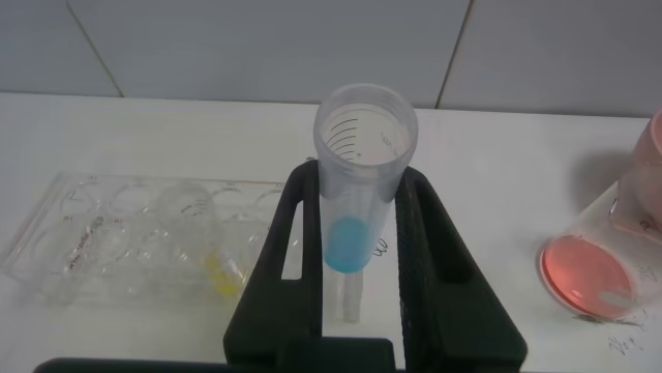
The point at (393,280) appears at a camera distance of 29 cm.
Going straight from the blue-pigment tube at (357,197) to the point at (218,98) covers 36 cm.
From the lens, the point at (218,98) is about 42 cm away.
